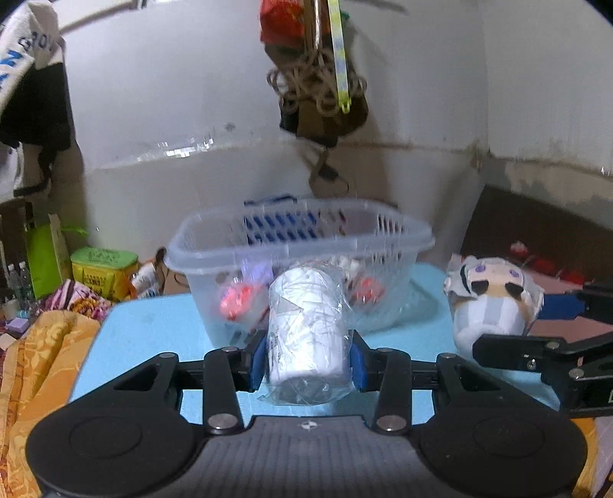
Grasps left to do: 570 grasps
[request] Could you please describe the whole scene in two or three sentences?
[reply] A black gripper with blue-lined fingers holds a white item wrapped in clear plastic above a light blue surface. Behind it is a translucent plastic basket with colourful things inside, and a white object with a face-like design is at the right. Fabric and assorted packages are on the left, and rope and other items hang against a worn, pale wall.
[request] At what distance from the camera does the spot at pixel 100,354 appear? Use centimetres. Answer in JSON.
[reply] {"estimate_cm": 28.4}
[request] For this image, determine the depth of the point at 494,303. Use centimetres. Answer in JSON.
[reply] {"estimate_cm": 13.4}
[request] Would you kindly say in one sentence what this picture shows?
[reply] The picture shows a black gripper holding a plastic-wrapped white item in front of a translucent basket on a light blue surface.
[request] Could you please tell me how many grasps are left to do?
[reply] 570 grasps
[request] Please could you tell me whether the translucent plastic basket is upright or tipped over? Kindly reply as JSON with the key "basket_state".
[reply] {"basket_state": "upright"}
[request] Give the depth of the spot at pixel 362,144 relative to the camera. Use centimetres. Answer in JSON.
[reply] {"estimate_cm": 103.9}
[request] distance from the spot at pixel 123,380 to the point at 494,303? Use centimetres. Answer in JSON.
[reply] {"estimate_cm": 17.6}
